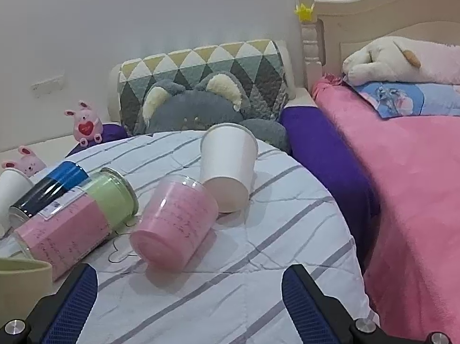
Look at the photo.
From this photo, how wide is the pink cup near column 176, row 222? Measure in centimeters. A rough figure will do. Approximately 6 centimeters.
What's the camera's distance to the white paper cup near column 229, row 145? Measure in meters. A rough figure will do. Looks like 0.31 meters.
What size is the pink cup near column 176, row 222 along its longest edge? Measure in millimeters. About 84 millimeters.
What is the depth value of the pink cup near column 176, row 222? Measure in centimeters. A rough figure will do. Somewhere near 24 centimeters.
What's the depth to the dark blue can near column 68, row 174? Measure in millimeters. It's roughly 353 millimeters from the lens.
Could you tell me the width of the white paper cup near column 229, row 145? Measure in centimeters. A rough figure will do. Close to 6 centimeters.
